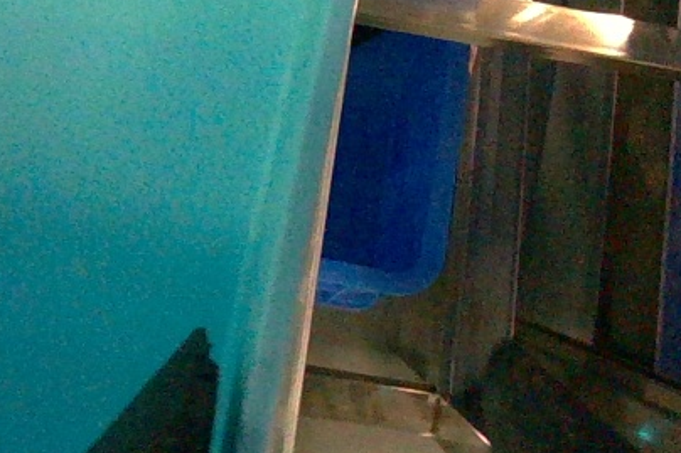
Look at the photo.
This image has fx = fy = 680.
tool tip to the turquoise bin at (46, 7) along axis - 10.4 cm
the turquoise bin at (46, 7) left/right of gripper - left
